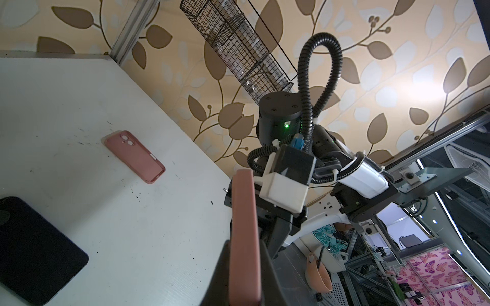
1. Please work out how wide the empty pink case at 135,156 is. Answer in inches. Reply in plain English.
The empty pink case at 135,156 is roughly 3.0 inches across.
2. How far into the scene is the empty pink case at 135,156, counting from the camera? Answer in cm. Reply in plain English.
The z-distance from the camera to the empty pink case at 135,156 is 45.7 centimeters.
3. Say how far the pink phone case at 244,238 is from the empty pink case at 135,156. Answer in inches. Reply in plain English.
Taking depth into account, the pink phone case at 244,238 and the empty pink case at 135,156 are 19.2 inches apart.
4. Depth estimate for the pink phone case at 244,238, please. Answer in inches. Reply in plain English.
The distance from the camera to the pink phone case at 244,238 is 2.7 inches.
